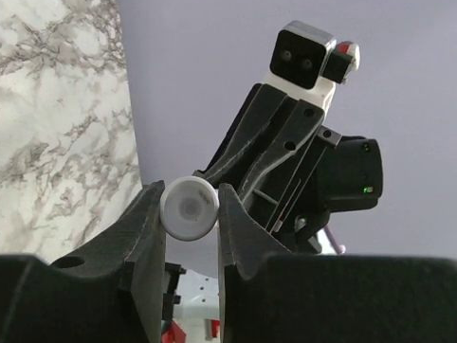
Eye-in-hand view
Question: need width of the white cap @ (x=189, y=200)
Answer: ~1.8 cm.

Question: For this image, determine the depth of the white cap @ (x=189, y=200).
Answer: ~11.7 cm.

